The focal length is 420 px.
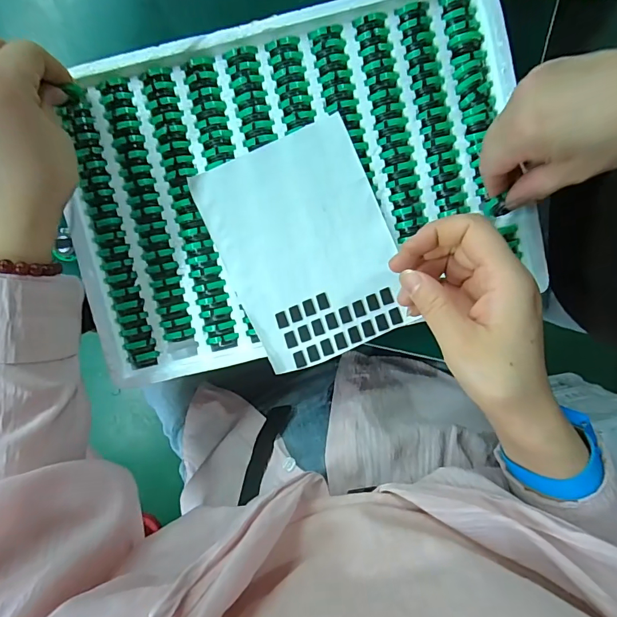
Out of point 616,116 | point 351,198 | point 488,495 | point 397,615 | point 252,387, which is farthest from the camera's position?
point 252,387

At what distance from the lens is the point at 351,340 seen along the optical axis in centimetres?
33.8

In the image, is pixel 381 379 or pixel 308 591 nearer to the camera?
pixel 308 591

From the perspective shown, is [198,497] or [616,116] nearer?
[616,116]

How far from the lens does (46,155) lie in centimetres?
26.4

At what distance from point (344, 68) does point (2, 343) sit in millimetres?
308

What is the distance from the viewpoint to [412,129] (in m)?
0.333

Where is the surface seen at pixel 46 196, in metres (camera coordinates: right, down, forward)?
(-0.166, -0.071, 0.269)

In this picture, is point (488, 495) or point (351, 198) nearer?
point (488, 495)

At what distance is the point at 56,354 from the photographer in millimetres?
298

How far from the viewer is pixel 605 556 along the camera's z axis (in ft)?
0.726

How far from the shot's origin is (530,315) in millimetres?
241

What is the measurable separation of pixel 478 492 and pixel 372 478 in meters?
0.077

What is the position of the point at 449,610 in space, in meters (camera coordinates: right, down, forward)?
(0.066, 0.143, 0.200)

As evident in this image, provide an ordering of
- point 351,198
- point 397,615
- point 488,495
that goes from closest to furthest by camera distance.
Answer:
point 397,615, point 488,495, point 351,198

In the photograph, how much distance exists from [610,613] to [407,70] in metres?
0.364

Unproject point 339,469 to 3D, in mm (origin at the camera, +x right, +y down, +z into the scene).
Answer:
(24, 124, 327)

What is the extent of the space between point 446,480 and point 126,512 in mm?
243

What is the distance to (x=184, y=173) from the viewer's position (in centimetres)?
33.5

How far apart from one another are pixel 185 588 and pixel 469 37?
1.342 feet

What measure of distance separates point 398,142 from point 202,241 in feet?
0.570

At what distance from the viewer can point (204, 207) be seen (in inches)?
13.03

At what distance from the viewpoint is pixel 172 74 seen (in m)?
0.331
